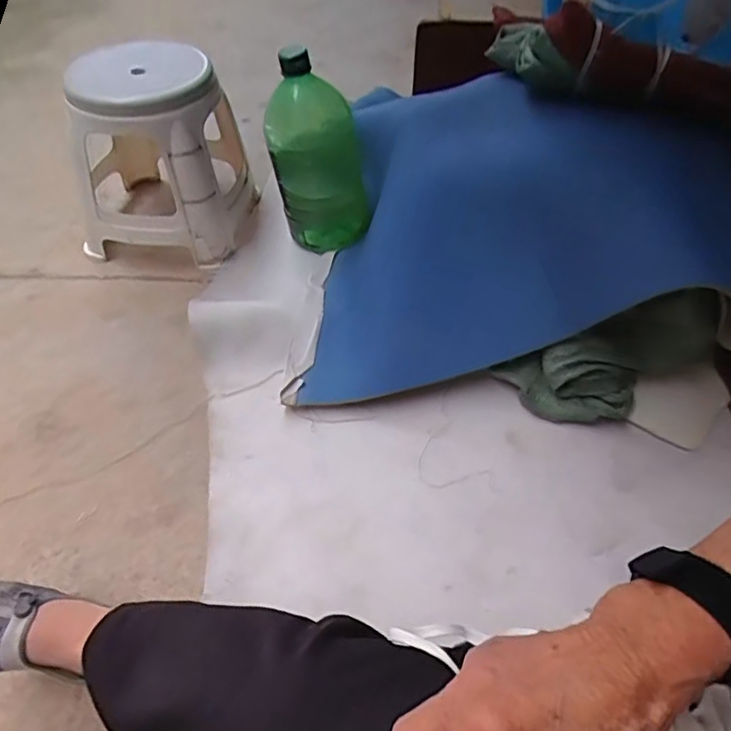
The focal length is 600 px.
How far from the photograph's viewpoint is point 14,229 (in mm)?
1290

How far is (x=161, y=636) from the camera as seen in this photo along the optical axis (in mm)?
525

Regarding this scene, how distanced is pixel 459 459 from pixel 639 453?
0.27m

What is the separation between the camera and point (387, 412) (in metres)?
0.92

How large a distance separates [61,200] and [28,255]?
0.20m

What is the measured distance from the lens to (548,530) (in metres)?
0.79

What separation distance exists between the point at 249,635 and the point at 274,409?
0.52 m

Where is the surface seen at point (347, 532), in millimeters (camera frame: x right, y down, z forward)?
(-23, 220, 789)

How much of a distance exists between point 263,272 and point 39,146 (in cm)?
88.5

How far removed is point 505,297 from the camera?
1.21 metres

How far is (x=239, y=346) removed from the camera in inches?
39.10

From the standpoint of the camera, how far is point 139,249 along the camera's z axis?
118.2cm

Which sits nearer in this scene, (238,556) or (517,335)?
(238,556)

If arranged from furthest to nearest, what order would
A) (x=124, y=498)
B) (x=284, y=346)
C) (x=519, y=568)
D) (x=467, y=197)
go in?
(x=467, y=197), (x=284, y=346), (x=124, y=498), (x=519, y=568)

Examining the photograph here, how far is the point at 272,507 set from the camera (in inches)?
31.89

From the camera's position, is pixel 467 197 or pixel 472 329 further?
pixel 472 329

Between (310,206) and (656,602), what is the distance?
1010 millimetres

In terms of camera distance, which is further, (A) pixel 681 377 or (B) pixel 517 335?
(B) pixel 517 335

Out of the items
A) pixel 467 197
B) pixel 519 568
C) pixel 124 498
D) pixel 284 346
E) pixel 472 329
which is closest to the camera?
pixel 519 568

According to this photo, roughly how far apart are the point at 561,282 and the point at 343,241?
0.44 m

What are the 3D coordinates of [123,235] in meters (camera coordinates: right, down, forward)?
(-0.458, -0.245, 1.130)

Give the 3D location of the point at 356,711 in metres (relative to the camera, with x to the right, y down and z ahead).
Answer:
(-0.005, 0.188, 0.325)

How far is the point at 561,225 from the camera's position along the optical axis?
1.09 metres
